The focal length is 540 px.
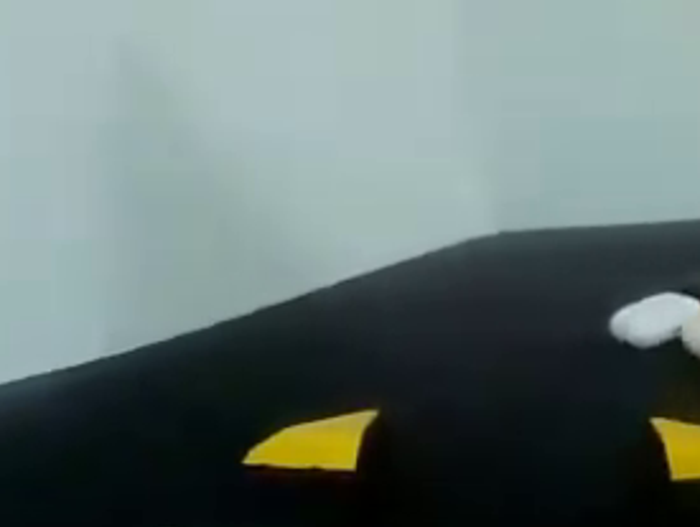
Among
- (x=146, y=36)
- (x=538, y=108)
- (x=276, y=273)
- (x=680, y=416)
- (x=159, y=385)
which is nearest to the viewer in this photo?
(x=680, y=416)

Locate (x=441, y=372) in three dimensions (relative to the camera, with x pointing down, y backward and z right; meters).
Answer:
(0.070, -0.335, 0.055)

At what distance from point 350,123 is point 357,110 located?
0.074 ft

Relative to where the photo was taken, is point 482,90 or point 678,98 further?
point 482,90

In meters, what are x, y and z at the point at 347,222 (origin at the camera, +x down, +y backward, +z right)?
(-0.052, -0.705, -0.003)

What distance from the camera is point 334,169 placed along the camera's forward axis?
68.6cm

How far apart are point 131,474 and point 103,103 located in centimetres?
38.9

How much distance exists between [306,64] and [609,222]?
1.590 feet

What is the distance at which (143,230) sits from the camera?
1.804 feet

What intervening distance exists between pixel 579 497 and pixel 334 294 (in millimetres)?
469

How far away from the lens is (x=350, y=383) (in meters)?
0.351

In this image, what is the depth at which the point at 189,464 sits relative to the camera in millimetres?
269

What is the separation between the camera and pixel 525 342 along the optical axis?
1.155 ft

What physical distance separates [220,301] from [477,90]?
0.531 metres

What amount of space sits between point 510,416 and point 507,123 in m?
0.648

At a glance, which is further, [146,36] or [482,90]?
[482,90]

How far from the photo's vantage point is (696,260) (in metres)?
0.425

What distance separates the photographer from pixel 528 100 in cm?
76.6

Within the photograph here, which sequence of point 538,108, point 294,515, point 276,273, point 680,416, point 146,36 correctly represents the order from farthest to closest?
1. point 538,108
2. point 276,273
3. point 146,36
4. point 680,416
5. point 294,515

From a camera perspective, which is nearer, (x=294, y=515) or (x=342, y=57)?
(x=294, y=515)

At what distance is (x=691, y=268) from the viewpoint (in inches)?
16.17

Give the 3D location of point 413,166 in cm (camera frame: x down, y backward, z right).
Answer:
(-13.9, -76.4, 9.1)

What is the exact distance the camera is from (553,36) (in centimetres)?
70.1
